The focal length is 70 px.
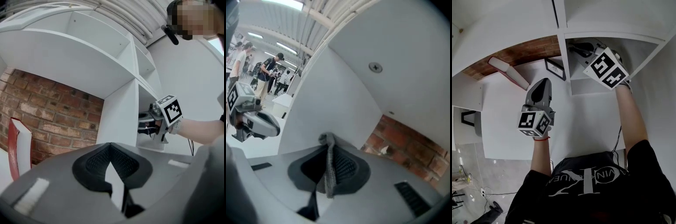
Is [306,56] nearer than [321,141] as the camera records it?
No

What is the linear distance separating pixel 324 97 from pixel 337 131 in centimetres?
6.3

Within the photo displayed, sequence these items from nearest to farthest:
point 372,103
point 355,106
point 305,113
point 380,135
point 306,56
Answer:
point 305,113, point 355,106, point 372,103, point 380,135, point 306,56

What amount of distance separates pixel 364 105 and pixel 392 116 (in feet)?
0.354

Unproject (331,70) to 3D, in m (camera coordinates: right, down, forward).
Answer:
(-0.007, -0.049, 0.069)

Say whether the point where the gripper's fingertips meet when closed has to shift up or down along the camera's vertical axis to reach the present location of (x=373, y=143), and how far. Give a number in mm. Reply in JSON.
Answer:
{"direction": "down", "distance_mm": 80}

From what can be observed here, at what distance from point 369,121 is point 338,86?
0.120 metres

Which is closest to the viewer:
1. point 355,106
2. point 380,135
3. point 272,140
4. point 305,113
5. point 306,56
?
point 305,113

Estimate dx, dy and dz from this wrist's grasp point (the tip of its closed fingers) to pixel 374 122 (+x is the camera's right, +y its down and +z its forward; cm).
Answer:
(12.0, -2.5, 7.0)

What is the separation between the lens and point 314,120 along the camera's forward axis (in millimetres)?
81

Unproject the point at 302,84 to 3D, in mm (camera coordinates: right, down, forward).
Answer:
(-36, -29, 59)

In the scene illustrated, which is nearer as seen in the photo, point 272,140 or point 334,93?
point 334,93

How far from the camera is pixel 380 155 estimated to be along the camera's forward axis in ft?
0.691

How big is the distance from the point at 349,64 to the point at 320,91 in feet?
0.163

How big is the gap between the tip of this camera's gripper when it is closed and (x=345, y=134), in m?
0.037

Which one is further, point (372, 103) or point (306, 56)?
point (306, 56)

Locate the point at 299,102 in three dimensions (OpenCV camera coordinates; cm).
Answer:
(-4.2, -1.0, 6.4)

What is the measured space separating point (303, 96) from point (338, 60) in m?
0.059

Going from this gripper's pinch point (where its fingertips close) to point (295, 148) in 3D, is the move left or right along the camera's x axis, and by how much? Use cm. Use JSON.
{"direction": "left", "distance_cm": 4.6}

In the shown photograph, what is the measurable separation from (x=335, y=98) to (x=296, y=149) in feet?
0.316

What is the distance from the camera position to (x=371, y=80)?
0.080 metres

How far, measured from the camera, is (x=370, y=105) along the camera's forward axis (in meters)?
0.131

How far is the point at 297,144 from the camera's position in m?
0.080

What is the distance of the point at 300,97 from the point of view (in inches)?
2.47

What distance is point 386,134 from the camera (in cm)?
22.6

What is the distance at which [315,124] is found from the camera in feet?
0.273

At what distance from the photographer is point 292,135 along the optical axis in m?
0.071
